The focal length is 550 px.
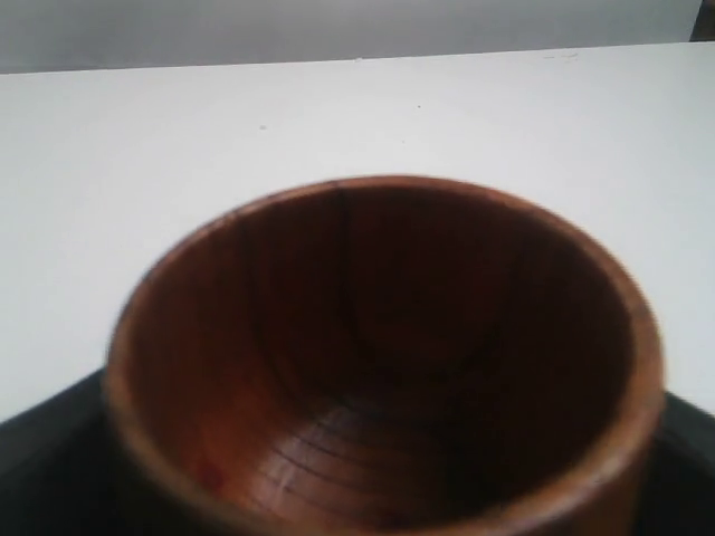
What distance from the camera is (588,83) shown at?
1.119 feet

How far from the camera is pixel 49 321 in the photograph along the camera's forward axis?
18.3 centimetres

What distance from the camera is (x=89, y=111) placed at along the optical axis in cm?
32.2

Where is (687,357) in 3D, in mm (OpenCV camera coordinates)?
(99, 33, 166)

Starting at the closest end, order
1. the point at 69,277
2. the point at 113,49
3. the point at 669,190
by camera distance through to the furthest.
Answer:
the point at 69,277 < the point at 669,190 < the point at 113,49

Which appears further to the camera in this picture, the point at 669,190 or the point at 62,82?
the point at 62,82

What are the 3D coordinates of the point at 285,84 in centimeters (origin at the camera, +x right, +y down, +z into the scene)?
(-4.5, -10.3, 34.9)

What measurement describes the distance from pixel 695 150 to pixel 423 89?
149mm

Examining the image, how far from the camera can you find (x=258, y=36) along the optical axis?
1.487 ft

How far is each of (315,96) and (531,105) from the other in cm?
12.6

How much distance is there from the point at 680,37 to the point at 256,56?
14.02 inches

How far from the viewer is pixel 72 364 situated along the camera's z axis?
0.168 meters

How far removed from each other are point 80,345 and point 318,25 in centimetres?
34.7

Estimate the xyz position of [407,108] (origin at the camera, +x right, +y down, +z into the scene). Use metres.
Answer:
(0.029, -0.079, 0.316)

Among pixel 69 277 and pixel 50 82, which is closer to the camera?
pixel 69 277

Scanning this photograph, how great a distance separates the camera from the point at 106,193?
0.812 ft

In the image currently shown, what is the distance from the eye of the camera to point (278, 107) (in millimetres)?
321

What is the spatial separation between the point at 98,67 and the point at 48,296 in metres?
0.354

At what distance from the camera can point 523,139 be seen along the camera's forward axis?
282 mm

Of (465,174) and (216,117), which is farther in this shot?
(216,117)

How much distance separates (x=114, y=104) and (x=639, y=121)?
11.68 inches

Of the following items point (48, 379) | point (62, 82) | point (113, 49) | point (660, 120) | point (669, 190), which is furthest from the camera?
point (113, 49)

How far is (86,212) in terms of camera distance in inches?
9.26
